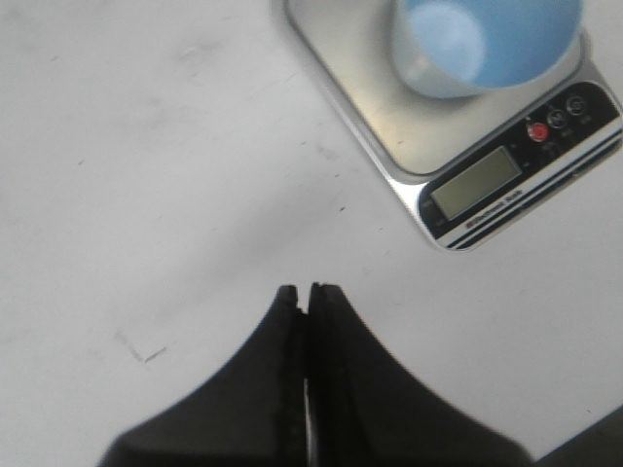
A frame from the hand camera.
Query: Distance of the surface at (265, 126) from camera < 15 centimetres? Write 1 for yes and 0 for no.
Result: 0
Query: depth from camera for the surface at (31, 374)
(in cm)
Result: 31.9 centimetres
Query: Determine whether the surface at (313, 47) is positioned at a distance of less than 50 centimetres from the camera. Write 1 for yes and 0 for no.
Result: 1
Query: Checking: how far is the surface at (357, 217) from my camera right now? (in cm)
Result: 31.8 centimetres
